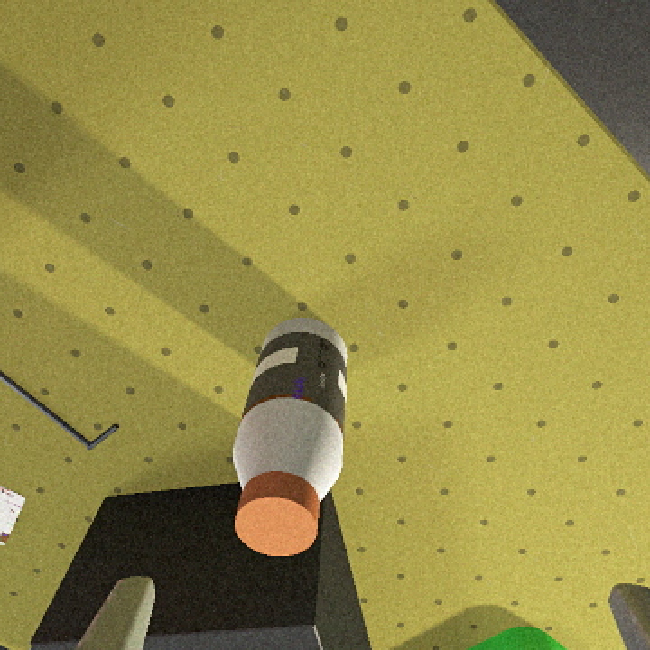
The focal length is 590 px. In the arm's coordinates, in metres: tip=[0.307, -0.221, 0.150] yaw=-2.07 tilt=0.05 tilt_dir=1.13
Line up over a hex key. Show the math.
Hex key: at (51, 414)
Going straight down, the gripper lands at: (370, 244)
Offset right in the picture ~ -0.182 m
Offset up in the picture ~ -0.107 m
Picture right, in the arm's axes = (cos(yaw), sin(yaw)) = (cos(-2.07), sin(-2.07)) = (-0.479, -0.878)
Picture up, in the arm's axes = (-sin(yaw), cos(yaw)) = (0.878, -0.479)
Move = offset right * picture right + offset up * picture up = -0.182 * (-0.479, -0.878) + (-0.107) * (0.878, -0.479) = (-0.007, 0.211) m
Goal = tip + move = (0.307, -0.221) + (-0.007, 0.211) = (0.300, -0.010) m
Length of the move = sqrt((-0.007)**2 + 0.211**2) = 0.211 m
Lined up already (within 0.02 m)? 0.211 >= 0.02, so no
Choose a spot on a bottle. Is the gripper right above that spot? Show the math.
Bottle: at (291, 436)
Going straight down, the gripper lands at: (370, 244)
Offset right in the picture ~ -0.029 m
Offset up in the picture ~ -0.044 m
Picture right, in the arm's axes = (cos(yaw), sin(yaw)) = (cos(-2.07), sin(-2.07)) = (-0.479, -0.878)
Picture up, in the arm's axes = (-sin(yaw), cos(yaw)) = (0.878, -0.479)
Move = offset right * picture right + offset up * picture up = -0.029 * (-0.479, -0.878) + (-0.044) * (0.878, -0.479) = (-0.025, 0.047) m
Goal = tip + move = (0.307, -0.221) + (-0.025, 0.047) = (0.282, -0.174) m
Length of the move = sqrt((-0.025)**2 + 0.047**2) = 0.053 m
Lined up (within 0.02 m)? 0.053 >= 0.02, so no
